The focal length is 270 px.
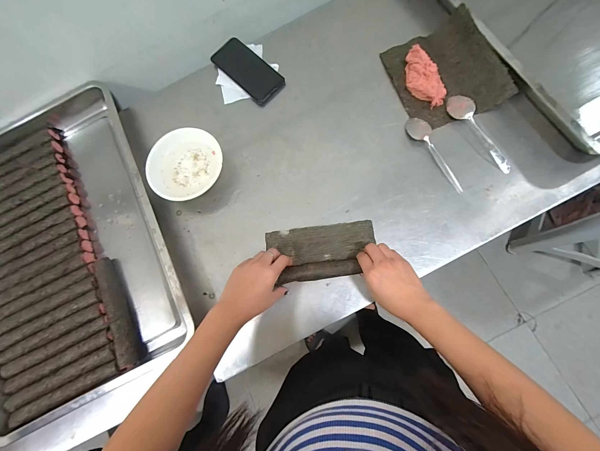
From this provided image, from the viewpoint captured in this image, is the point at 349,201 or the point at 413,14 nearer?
the point at 349,201

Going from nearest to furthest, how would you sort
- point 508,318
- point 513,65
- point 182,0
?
point 513,65 → point 182,0 → point 508,318

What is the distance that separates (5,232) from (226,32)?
0.603 metres

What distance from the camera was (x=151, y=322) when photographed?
0.497 metres

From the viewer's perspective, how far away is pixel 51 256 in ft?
1.678

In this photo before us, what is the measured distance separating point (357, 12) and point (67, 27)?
556 mm

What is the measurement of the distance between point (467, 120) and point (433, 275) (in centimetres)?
82.9

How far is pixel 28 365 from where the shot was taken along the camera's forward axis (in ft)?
1.546

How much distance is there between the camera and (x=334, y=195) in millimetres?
505

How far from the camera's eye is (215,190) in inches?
21.09

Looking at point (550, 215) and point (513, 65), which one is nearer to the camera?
point (513, 65)

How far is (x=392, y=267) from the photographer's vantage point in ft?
1.284

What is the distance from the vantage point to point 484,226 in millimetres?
466

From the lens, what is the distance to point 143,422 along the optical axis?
0.283 metres

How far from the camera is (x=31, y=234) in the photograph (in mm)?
518

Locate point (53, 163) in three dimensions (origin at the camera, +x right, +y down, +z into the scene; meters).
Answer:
(-0.499, -0.125, 0.546)

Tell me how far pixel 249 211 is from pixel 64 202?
358 millimetres

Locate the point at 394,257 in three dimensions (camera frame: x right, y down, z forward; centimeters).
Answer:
(14.2, 4.8, 40.8)

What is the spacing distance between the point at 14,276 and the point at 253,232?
453 mm

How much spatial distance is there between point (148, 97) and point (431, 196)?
635 millimetres

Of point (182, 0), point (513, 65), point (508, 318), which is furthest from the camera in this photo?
point (508, 318)

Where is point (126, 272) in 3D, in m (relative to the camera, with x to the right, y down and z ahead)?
(-0.336, 0.092, 0.523)

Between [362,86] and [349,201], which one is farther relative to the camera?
[362,86]
